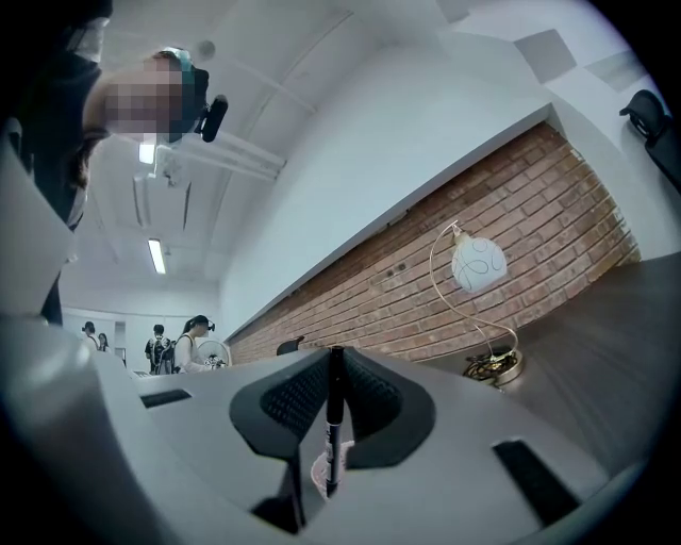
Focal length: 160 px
- pixel (368, 216) depth value (cm): 76.1
- pixel (213, 196) depth value (cm): 195.8
- pixel (356, 339) depth value (cm): 88.7
- pixel (228, 204) depth value (cm): 211.8
- pixel (387, 345) depth value (cm): 75.6
- pixel (470, 301) depth value (cm): 53.4
- depth to pixel (227, 192) (cm): 192.6
- pixel (228, 204) → pixel (227, 192) length (cm): 24.8
